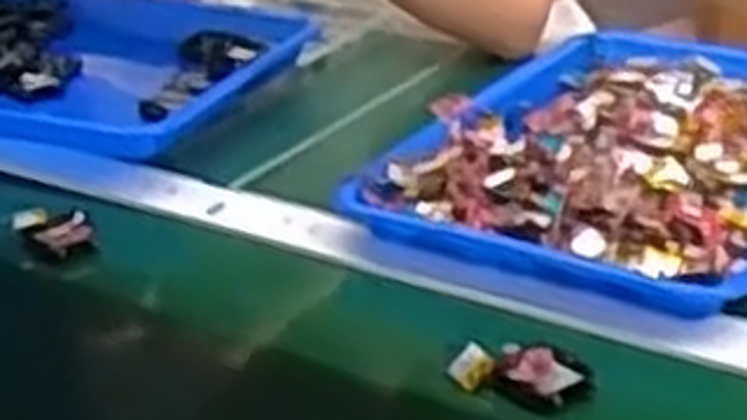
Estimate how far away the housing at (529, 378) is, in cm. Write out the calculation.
Edge pixels: (456, 353), (592, 394)
Physical size ~ 7.0 cm
Apparent size = sqrt((592 - 456)**2 + (394 - 353)**2) = 142 px
Focal length ~ 1650 px
Distance from the camera = focal length * physical size / apparent size = 1650 * 7.0 / 142 = 81.3 cm
